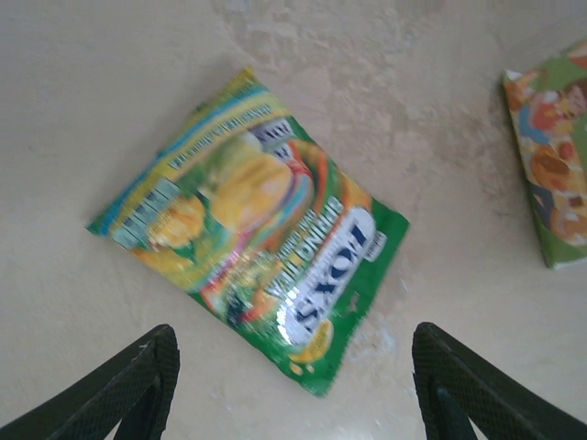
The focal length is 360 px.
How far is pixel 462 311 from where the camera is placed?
0.966 feet

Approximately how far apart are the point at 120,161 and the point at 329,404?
19.9 cm

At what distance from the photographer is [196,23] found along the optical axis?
0.236 meters

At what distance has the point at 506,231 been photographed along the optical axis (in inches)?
13.18

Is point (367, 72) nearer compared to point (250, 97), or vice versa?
point (250, 97)

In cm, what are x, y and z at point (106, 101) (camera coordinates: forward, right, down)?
(20.5, -10.6, -6.7)

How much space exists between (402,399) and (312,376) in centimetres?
8.5

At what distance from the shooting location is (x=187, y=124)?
207 mm

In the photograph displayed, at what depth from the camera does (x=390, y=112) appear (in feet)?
0.971

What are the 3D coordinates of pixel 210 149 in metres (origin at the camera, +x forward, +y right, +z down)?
(0.197, -0.044, -0.037)

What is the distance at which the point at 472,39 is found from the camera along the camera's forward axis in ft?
1.184

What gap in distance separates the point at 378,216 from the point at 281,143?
0.090 metres

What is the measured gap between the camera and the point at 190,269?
0.189m

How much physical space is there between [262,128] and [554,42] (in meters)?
0.432

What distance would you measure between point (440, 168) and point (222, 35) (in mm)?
207

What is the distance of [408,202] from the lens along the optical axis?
0.946ft

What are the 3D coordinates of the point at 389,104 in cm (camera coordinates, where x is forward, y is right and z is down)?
(29.7, 8.3, -9.4)

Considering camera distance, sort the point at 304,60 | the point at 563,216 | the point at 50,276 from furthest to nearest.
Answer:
the point at 563,216 > the point at 304,60 > the point at 50,276

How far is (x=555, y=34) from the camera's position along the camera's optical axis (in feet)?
1.421

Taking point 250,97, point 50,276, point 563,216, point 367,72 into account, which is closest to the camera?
point 50,276

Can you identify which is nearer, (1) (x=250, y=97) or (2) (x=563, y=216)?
(1) (x=250, y=97)

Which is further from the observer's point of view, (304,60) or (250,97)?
(304,60)

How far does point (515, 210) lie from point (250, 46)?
28.8 centimetres
